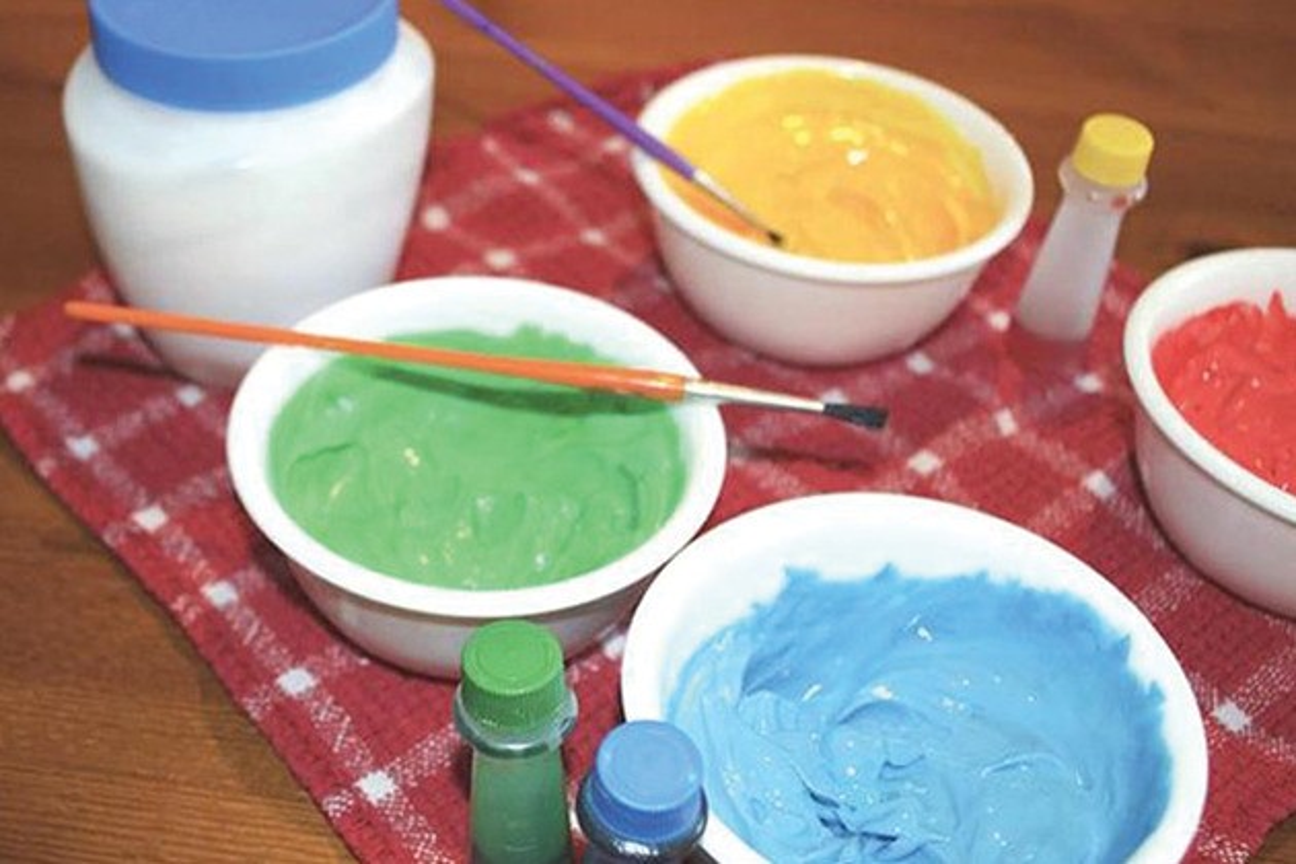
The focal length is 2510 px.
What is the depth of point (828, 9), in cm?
80.9
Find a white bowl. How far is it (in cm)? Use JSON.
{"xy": [449, 609], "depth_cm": 53.0}
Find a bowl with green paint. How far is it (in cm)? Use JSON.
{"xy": [470, 470], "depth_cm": 59.5}
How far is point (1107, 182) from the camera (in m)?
0.630
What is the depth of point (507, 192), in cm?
71.4
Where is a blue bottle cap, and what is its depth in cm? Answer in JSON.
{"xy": [644, 786], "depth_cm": 46.1}
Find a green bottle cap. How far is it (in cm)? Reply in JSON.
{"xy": [513, 675], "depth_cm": 47.6}
